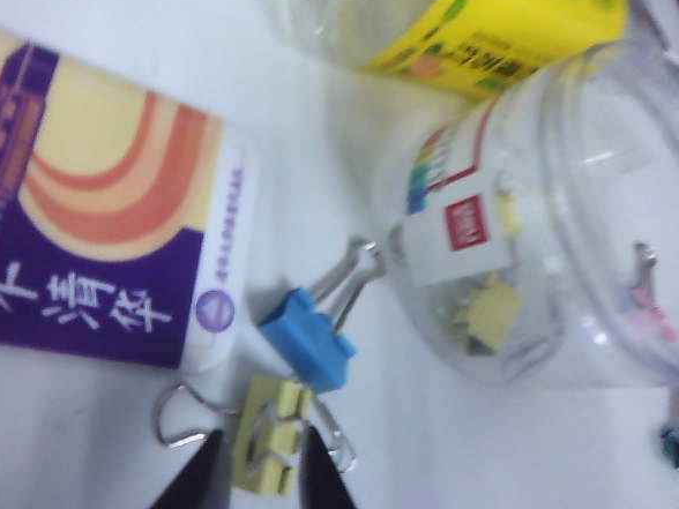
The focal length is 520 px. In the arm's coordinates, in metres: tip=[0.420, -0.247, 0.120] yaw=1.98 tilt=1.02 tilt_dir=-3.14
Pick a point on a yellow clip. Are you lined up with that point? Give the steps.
Yellow clip: at (268, 436)
Where the gripper would land if lowered straight down: (192, 443)
Offset right in the picture ≈ 0.012 m
Offset up in the picture ≈ 0.002 m
Picture right, in the arm's axes = (cos(yaw), sin(yaw)) = (cos(1.98), sin(1.98)) = (-0.398, 0.917)
Picture up, in the arm's axes = (-sin(yaw), cos(yaw)) = (-0.917, -0.398)
Move = offset right × picture right + offset up × picture up = 0.012 × (-0.398, 0.917) + 0.002 × (-0.917, -0.398) = (-0.007, 0.010) m
New position = tip + move = (0.420, -0.247) + (-0.007, 0.010) = (0.413, -0.237) m
Length of the move = √((-0.007)² + 0.010²) = 0.012 m
Lined up (within 0.02 m)? 0.012 < 0.02, so yes
